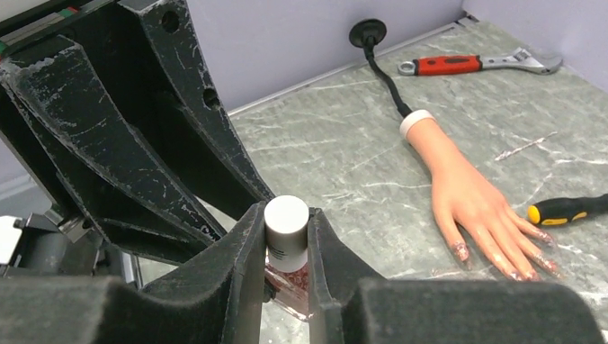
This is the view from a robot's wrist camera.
is the camera less than 12 inches away from the surface at <403, 112>
Yes or no?
No
What's the spatial distance between the surface at <416, 240> and the surface at <9, 61> in inches? Leave out the unit.
17.1
Tell me the distance from the viewpoint to the surface at <416, 240>. Use inches. Leave out the unit.
18.4
Is the surface at <9, 61> or the surface at <594, 168> the nearer one?
surface at <9, 61>
Distance of the surface at <46, 269> from the lens in inches? Leave out the unit.
13.5
